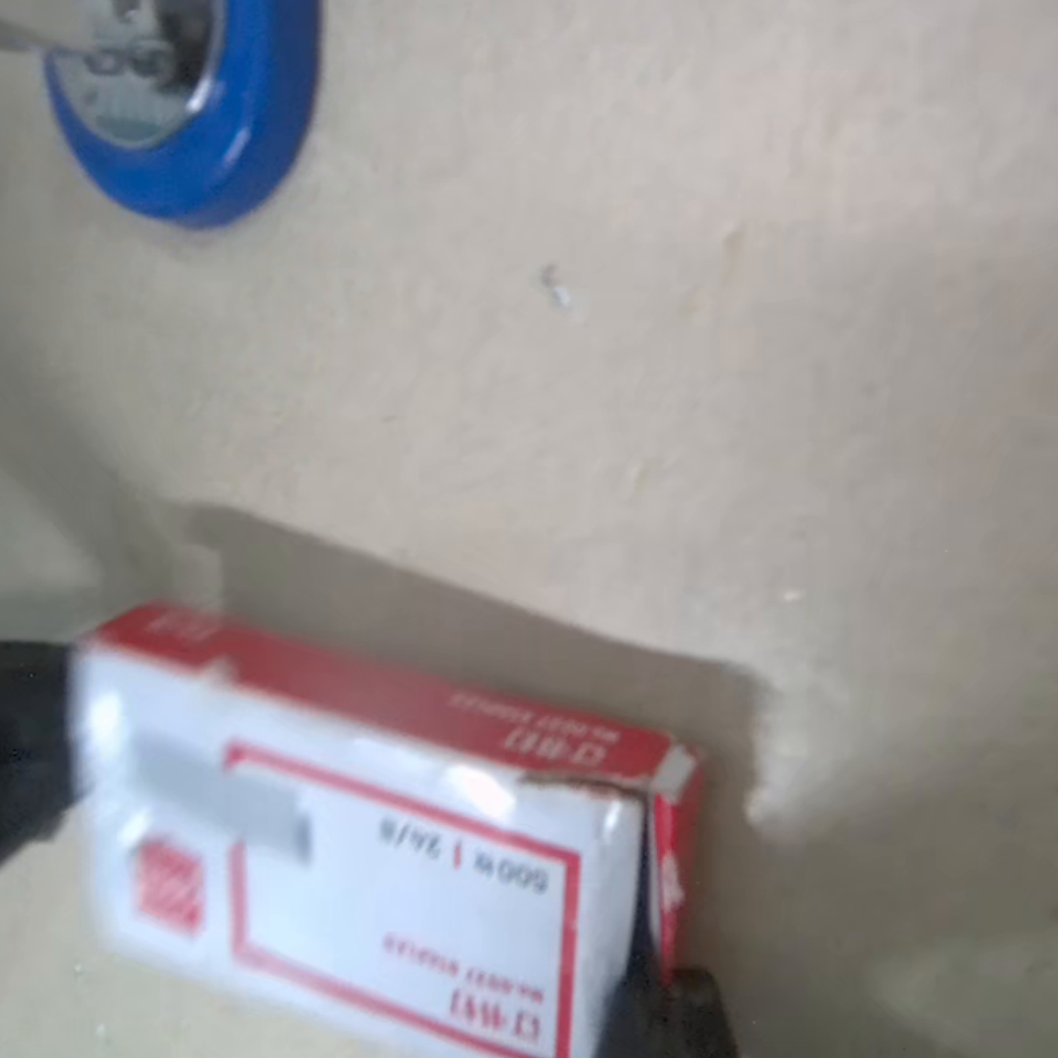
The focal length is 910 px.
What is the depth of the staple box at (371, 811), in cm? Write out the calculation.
Actual size ≈ 3.9 cm
Opposite edges: (317, 1019), (407, 674)
Size in pixels = √((407 - 317)² + (1019 - 674)²) = 357 px
Depth = focal length × actual size / size in pixels = 910 × 3.9 / 357 = 9.9 cm
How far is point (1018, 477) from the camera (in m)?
0.08
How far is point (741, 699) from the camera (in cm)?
9.4
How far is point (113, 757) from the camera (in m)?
0.11
